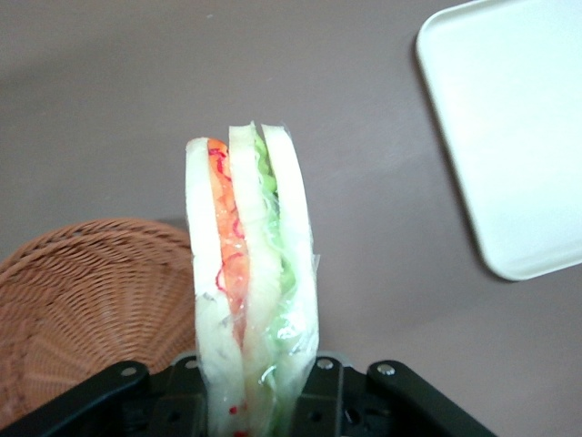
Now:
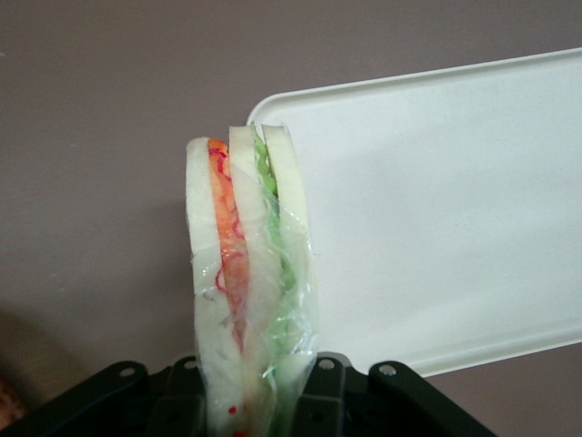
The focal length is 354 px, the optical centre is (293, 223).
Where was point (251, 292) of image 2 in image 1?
moved
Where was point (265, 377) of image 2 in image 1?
moved
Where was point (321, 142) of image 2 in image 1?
[481, 47]
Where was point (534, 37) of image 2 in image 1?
out of view
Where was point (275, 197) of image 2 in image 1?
moved
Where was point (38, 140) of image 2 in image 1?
[241, 76]
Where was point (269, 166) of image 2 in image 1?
moved
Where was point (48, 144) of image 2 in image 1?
[249, 78]
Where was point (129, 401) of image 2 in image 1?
on the gripper
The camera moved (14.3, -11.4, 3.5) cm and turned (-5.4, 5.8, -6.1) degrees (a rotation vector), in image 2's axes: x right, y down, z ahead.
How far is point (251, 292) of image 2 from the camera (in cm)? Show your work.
In image 1: it moved, so can't triangulate
Depth by eye ≈ 12.1 cm
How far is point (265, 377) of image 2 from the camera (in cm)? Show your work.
In image 1: it moved, so can't triangulate
Depth by eye ≈ 10.8 cm
